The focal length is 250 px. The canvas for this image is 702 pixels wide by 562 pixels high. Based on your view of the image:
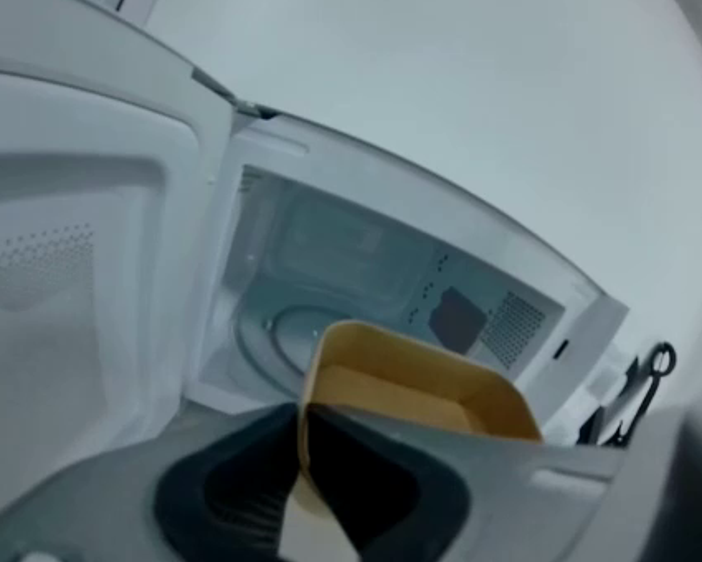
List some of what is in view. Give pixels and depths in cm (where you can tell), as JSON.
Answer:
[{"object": "microwave", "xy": [393, 260], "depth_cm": 47.9}, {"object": "container", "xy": [415, 387], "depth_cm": 17.5}, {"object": "round glass turntable", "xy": [279, 334]}]

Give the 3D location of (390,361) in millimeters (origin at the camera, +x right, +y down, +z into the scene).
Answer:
(28, 54, 168)

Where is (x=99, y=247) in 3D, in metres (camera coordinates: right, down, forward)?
(-0.100, -0.015, 0.068)

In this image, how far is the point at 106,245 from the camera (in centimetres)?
7.1

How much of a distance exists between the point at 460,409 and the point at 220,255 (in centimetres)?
21.0

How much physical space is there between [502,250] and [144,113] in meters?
0.220

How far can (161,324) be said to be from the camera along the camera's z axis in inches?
4.88

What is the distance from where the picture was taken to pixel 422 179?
15.2cm

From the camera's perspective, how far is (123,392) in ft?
0.348

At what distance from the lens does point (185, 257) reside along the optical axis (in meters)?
0.125

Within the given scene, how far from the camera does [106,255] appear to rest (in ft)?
0.239

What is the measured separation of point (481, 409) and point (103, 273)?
0.251 metres

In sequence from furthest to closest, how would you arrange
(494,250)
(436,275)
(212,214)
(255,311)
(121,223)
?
(436,275), (255,311), (494,250), (212,214), (121,223)

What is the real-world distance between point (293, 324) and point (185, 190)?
26.8cm

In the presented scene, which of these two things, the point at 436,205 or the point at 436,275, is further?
the point at 436,275

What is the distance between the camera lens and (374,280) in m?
0.487

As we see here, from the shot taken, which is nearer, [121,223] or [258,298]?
[121,223]

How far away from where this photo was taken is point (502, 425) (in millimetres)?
163
